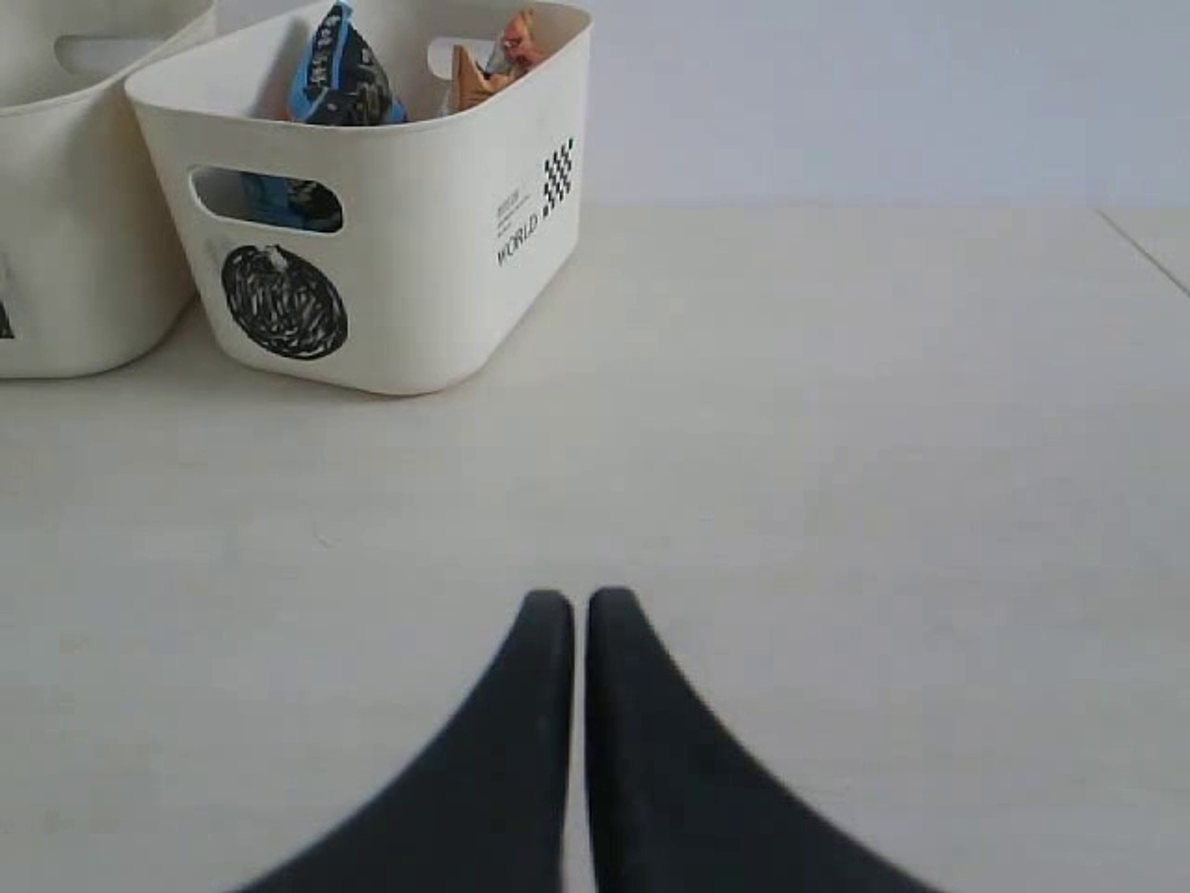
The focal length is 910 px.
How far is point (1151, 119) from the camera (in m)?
0.618
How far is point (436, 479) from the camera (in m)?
0.417
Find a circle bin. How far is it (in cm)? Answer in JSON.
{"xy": [430, 278], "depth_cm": 42.5}
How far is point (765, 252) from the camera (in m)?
0.605
